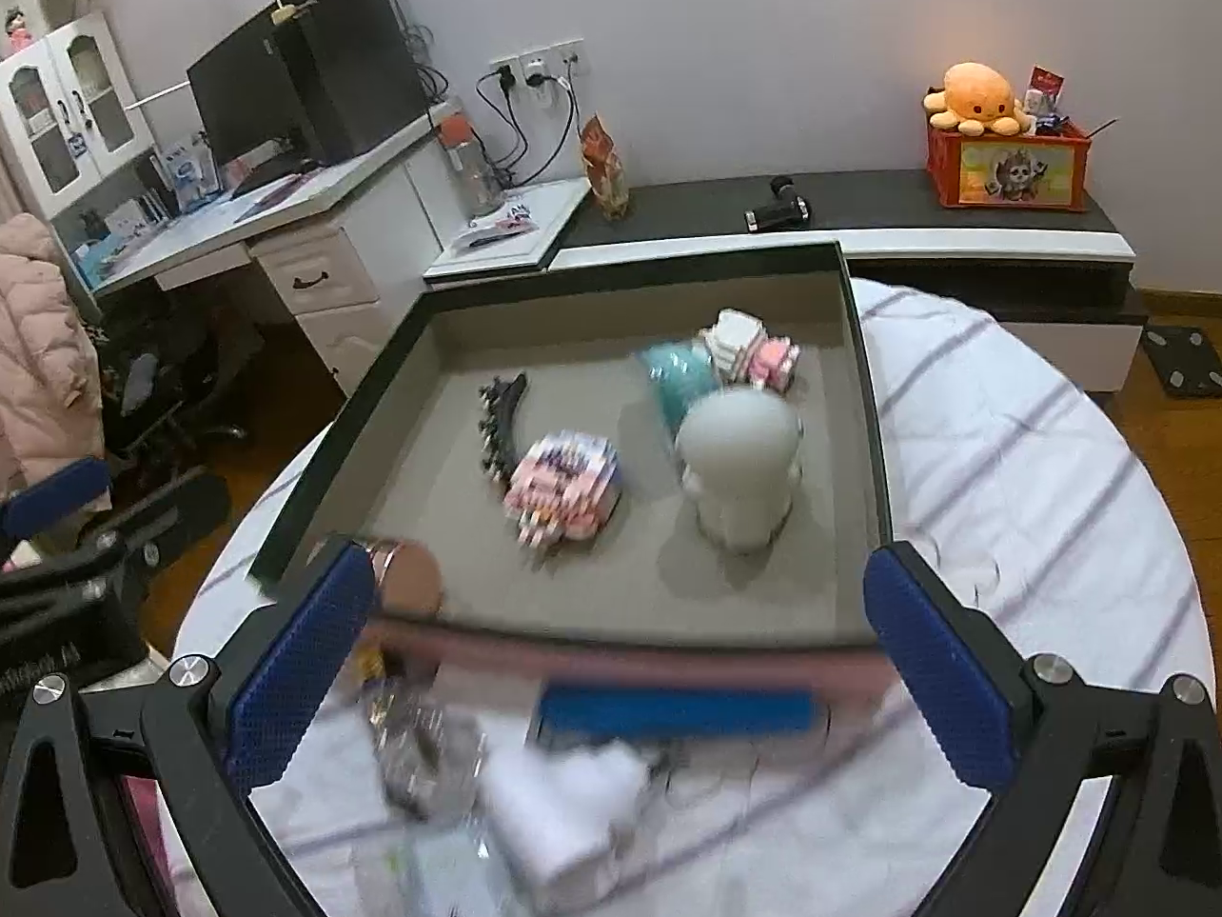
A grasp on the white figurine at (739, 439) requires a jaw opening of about 47mm.
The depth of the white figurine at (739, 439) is 218mm.
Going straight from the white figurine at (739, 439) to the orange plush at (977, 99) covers 1017mm.
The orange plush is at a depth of 830mm.
